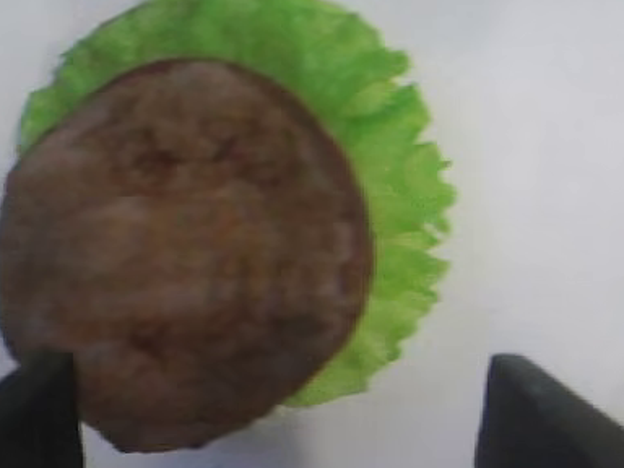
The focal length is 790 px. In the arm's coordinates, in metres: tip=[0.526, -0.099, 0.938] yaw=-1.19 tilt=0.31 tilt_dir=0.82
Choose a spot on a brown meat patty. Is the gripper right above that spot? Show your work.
Brown meat patty: at (186, 238)
Where the gripper would land: (317, 331)
Error right in the image ~ -0.031 m
Error up in the image ~ 0.021 m
Image right, in the arm's axes = (cos(yaw), sin(yaw)) = (cos(-1.19), sin(-1.19)) = (0.372, -0.928)
Image up, in the arm's axes = (-sin(yaw), cos(yaw)) = (0.928, 0.372)
Move = error right * image right + error up * image up = -0.031 * (0.372, -0.928) + 0.021 * (0.928, 0.372) = (0.008, 0.037) m
Goal = tip + move = (0.526, -0.099) + (0.008, 0.037) = (0.534, -0.062) m
Distance to move = sqrt(0.008**2 + 0.037**2) = 0.038 m
Lined up (within 0.02 m)? 0.038 >= 0.02, so no
